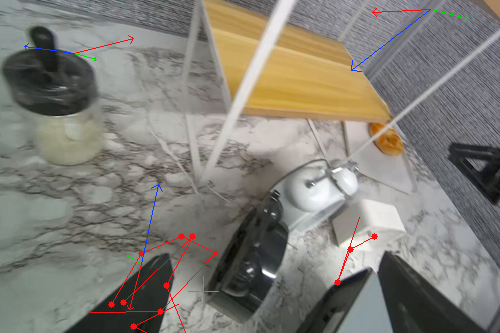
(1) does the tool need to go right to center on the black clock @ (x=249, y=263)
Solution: No
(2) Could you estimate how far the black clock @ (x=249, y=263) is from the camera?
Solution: 18.4 cm
